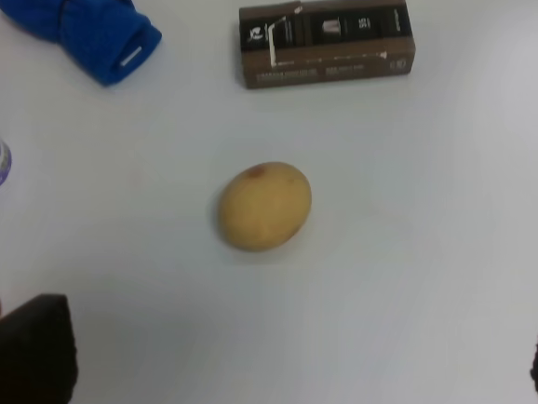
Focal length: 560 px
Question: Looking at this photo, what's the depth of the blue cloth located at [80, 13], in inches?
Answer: 19.1 inches

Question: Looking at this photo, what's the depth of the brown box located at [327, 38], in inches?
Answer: 18.7 inches

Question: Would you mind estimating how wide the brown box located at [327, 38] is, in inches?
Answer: 2.7 inches

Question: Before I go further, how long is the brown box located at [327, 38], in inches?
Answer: 5.7 inches

